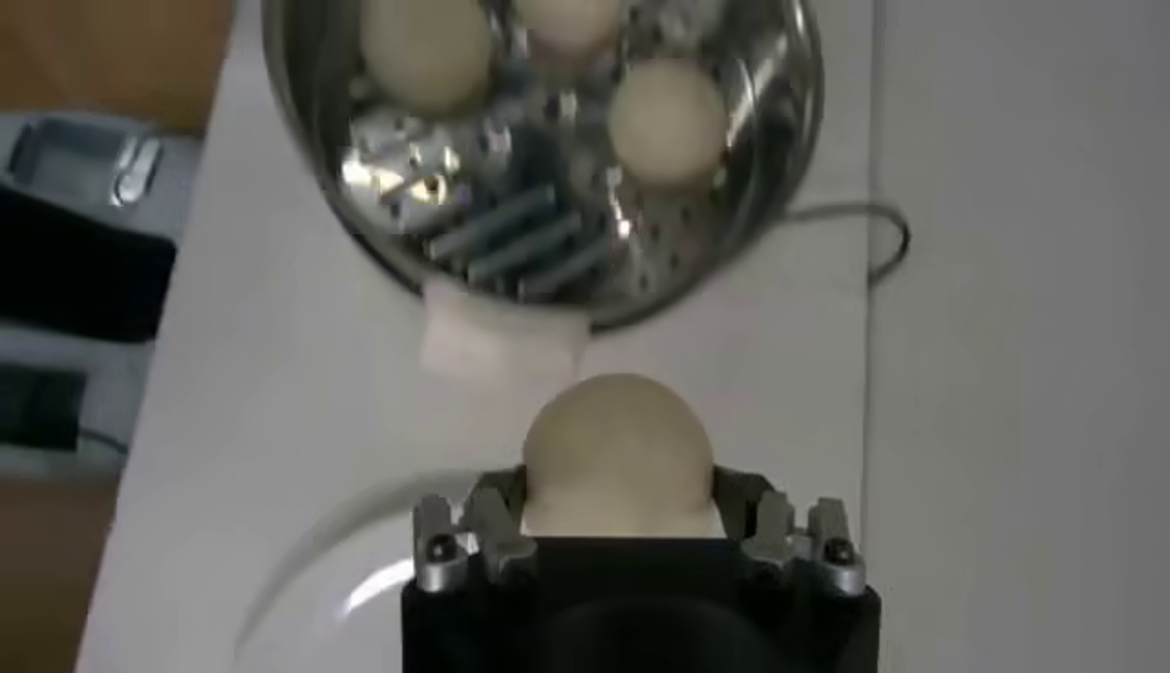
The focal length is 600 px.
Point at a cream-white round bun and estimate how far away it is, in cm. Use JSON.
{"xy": [668, 110], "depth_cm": 34.8}
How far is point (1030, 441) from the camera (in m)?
0.569
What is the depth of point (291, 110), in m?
0.278
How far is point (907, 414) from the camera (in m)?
0.551
